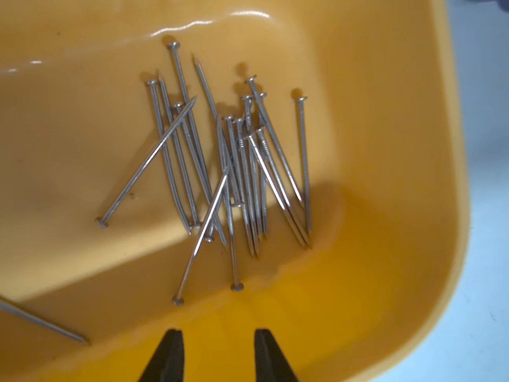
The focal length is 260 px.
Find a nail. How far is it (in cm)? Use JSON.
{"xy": [191, 103], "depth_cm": 13.1}
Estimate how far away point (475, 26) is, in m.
0.168
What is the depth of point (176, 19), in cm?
12.3
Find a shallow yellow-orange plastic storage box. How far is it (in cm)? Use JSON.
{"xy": [2, 56], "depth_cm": 11.1}
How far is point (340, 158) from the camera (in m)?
0.148
